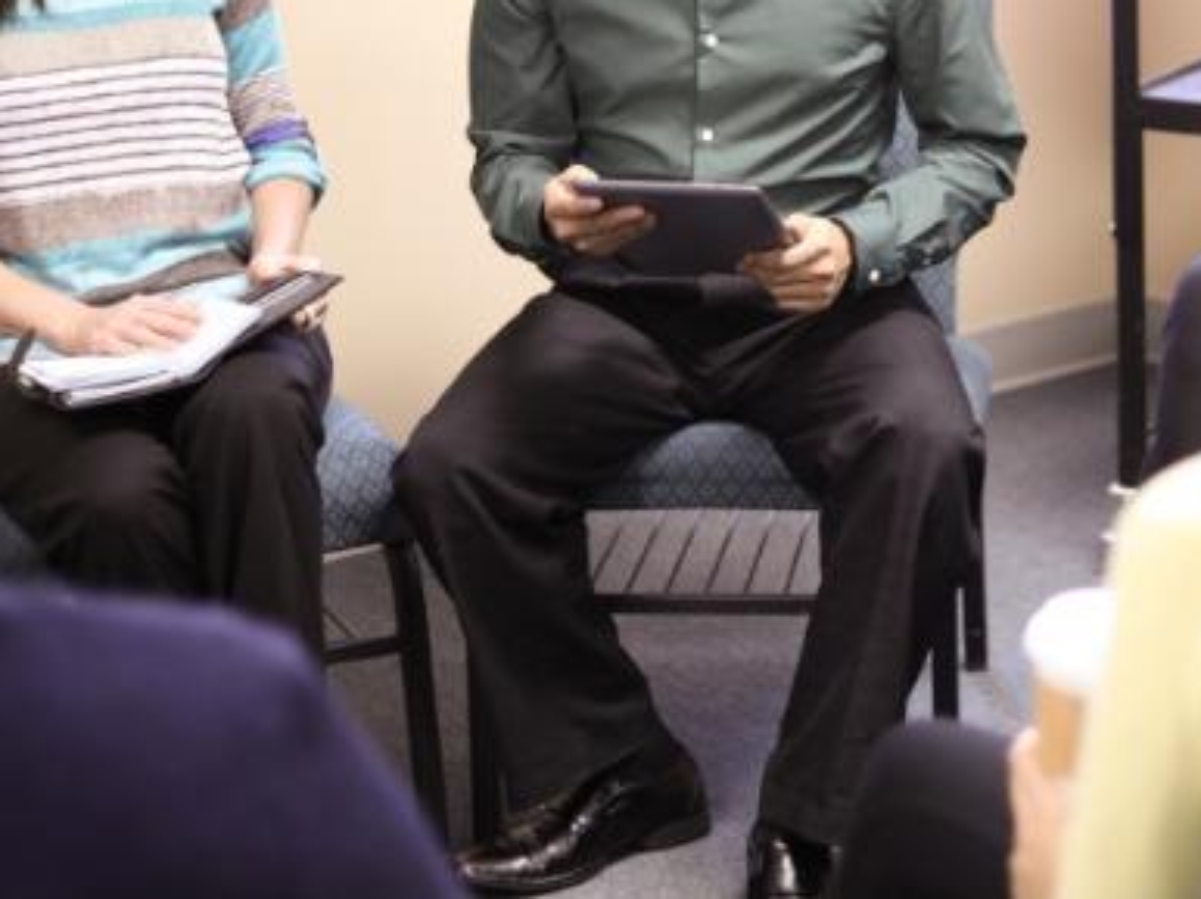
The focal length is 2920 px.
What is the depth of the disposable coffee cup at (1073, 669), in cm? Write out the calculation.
Opposite edges: (1100, 585), (1048, 774)
True span ≈ 11.3 cm
Span in the image = √((1100 − 1048)² + (774 − 585)²) = 196 px
Depth = focal length × true span ÷ span in the image = 2920 × 11.3 ÷ 196 = 168.3 cm
